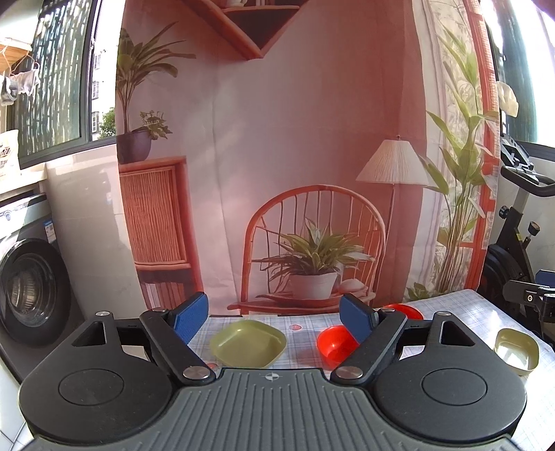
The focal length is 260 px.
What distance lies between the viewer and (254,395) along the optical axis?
2.05 inches

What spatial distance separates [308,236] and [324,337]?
0.915ft

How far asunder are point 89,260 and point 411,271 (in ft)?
4.636

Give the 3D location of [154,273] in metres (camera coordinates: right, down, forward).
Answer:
(-0.342, 0.113, 0.698)

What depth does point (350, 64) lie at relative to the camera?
541mm

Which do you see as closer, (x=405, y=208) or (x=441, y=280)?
(x=405, y=208)

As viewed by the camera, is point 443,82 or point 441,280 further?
point 441,280

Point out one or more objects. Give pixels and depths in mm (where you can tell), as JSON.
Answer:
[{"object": "pale green dish", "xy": [517, 349]}, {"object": "red bowl", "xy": [334, 343], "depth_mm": 519}, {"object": "green plate", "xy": [248, 343], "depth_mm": 547}, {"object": "checked table", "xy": [464, 312], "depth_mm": 567}]

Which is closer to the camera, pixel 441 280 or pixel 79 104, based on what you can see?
pixel 441 280

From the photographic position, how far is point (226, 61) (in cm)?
53.0

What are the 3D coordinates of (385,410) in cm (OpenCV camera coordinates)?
(2.5, 3.9, 4.3)

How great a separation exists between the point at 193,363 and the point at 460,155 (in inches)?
34.89

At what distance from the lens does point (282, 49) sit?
524 mm

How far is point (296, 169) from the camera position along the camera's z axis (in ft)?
2.068

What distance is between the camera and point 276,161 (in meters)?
0.621

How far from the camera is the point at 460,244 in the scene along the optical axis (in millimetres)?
735

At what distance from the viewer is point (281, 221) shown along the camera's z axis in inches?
26.50

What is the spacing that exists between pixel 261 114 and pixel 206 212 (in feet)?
0.932
